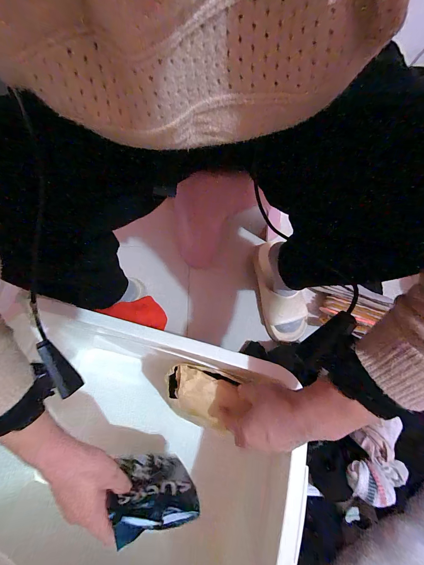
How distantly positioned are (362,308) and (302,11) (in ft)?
1.820

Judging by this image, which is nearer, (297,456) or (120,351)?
(297,456)

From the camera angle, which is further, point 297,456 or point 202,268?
point 202,268

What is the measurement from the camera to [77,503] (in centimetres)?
30.3

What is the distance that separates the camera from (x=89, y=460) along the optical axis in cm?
32.0

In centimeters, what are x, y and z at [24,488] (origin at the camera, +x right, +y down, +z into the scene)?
(-31.9, 34.9, 45.8)

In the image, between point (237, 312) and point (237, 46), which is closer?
point (237, 46)

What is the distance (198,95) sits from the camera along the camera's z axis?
20.0 centimetres

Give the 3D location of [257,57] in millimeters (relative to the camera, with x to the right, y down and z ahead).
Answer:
(30, -149, 179)

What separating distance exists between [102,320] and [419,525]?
0.542 metres

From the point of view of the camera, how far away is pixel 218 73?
18.9cm

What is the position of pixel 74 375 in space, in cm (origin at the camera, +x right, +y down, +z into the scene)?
(-16.9, 11.4, 33.1)

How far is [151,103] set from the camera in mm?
180

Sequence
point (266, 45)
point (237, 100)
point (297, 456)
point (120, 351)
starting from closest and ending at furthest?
point (266, 45), point (237, 100), point (297, 456), point (120, 351)

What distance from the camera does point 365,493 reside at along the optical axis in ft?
1.309

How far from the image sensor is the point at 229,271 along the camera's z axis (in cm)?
71.2

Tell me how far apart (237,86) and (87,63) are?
0.329 ft

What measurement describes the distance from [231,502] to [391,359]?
0.410 metres

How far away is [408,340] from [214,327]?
50.1 cm

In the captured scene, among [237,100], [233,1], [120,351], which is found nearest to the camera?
[233,1]

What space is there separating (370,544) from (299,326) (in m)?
0.372

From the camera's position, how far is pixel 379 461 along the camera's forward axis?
0.406 metres

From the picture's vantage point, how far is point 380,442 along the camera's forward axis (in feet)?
1.352
